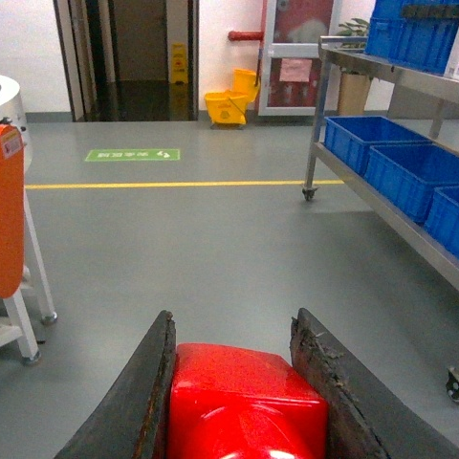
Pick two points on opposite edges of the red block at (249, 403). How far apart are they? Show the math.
Real size ~ 2.9 cm
Edges: (170, 400), (326, 406)
Apparent size = sqrt((326 - 170)**2 + (406 - 400)**2) = 156 px
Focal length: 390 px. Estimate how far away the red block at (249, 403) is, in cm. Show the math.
Distance from the camera = focal length * real size / apparent size = 390 * 2.9 / 156 = 7.2 cm
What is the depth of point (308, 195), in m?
2.497
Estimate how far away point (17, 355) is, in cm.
139.2
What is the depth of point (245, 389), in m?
0.076
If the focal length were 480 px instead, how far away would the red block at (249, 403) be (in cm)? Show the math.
Distance from the camera = focal length * real size / apparent size = 480 * 2.9 / 156 = 8.9 cm
